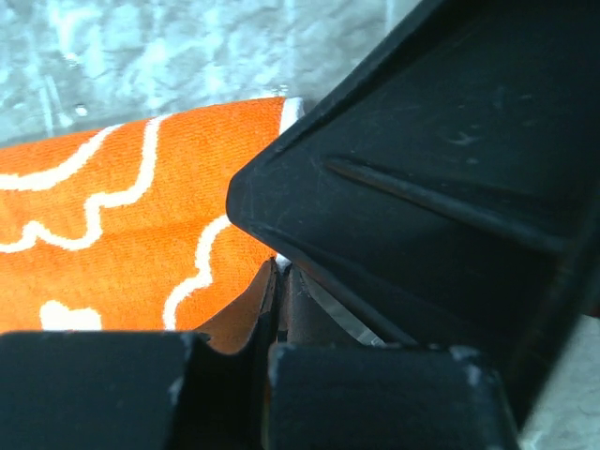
[request] How far does the surface at column 308, row 68 sit from the surface at column 35, row 112?
[reply] 13.2 cm.
[request] Which is the closer of the two, the surface at column 296, row 256 or the surface at column 216, row 70?
[reply] The surface at column 296, row 256.
[request] Work out which of the surface at column 314, row 37 and the surface at column 59, row 281 is closer to the camera.
[reply] The surface at column 314, row 37.
[request] What's the straight distance from the surface at column 216, row 70 over to the surface at column 314, row 37?
[reply] 4.4 cm.
[request] What is the range offset of the surface at column 308, row 68 behind the surface at column 273, row 295?
[reply] 4.4 cm.
[request] Find the depth of the surface at column 35, row 112.
[reply] 17.3 cm.
[request] Measure the surface at column 273, row 295 to the surface at column 296, row 256, straight line.
[reply] 2.5 cm.
